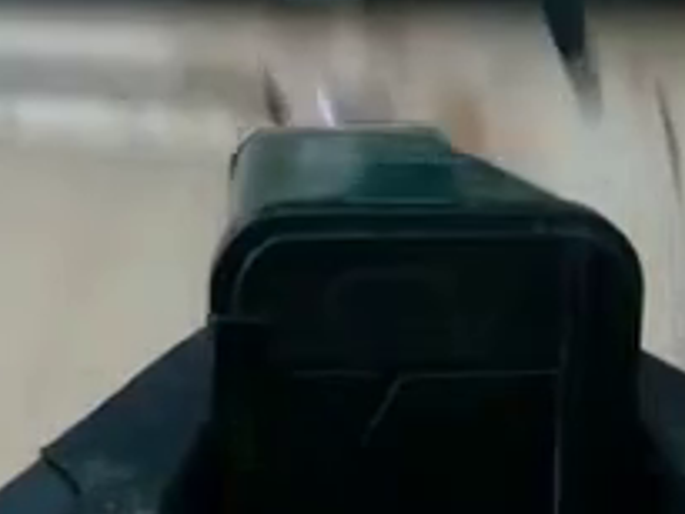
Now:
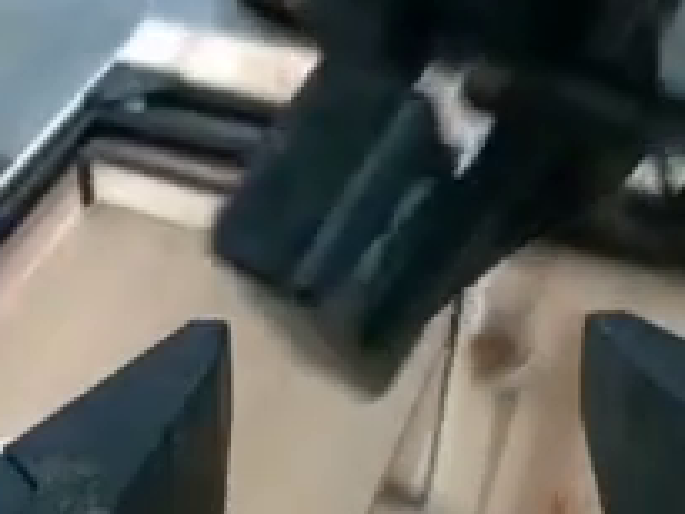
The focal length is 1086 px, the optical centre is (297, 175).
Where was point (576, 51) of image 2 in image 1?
moved
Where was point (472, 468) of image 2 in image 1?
hidden
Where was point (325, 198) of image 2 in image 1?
moved
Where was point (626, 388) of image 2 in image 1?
on the gripper
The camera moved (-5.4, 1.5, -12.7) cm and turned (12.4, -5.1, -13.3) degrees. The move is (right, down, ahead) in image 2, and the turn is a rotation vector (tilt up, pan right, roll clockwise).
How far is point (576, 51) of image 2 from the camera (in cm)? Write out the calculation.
Same point in image 1: it moved, so can't triangulate
Depth ≈ 27.3 cm
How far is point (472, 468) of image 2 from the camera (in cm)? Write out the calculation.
Same point in image 1: hidden, so can't triangulate
Depth ≈ 61.4 cm
